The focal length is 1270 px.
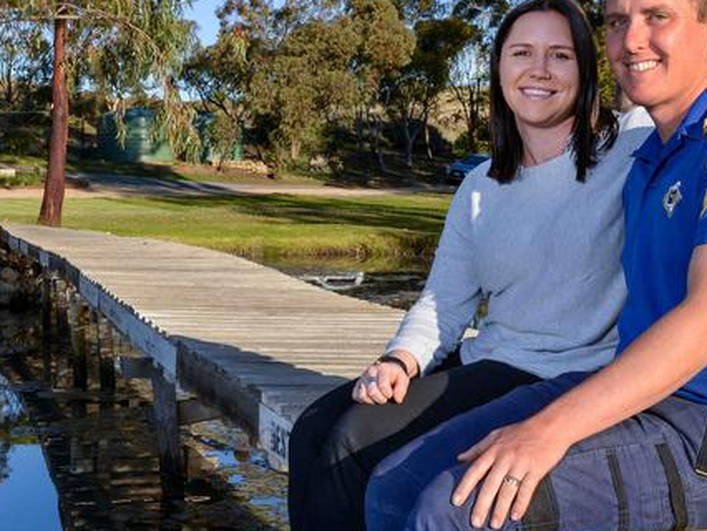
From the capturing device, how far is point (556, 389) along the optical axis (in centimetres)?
296

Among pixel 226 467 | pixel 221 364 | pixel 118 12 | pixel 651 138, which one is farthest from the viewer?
pixel 118 12

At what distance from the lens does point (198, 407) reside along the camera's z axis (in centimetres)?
783

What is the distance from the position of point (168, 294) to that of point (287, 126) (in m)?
32.8

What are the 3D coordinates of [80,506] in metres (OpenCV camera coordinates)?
(-1.66, 1.47, 7.73)

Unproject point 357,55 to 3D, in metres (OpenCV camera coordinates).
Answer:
(0.15, -7.49, 45.36)

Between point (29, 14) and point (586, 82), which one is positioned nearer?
point (586, 82)

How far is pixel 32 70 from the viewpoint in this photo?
38.9 metres

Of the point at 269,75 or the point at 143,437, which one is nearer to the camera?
the point at 143,437

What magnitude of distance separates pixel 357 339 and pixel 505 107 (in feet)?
11.7

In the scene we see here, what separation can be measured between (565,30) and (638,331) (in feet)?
3.02

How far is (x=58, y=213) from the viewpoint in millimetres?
22137

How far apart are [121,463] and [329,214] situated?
20.4 metres

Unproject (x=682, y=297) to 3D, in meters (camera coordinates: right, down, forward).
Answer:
(0.71, 0.07, 2.73)

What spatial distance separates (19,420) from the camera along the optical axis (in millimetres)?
10364

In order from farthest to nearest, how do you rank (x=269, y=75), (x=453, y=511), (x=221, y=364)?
(x=269, y=75) > (x=221, y=364) > (x=453, y=511)

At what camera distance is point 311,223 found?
26754 millimetres

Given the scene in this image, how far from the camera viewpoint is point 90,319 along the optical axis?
48.0 ft

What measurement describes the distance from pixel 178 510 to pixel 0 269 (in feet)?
34.5

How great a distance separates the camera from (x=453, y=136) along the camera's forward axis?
5452 centimetres

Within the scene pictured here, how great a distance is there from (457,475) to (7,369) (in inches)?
427

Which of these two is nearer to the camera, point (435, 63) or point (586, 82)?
point (586, 82)

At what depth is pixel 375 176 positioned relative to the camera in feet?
145
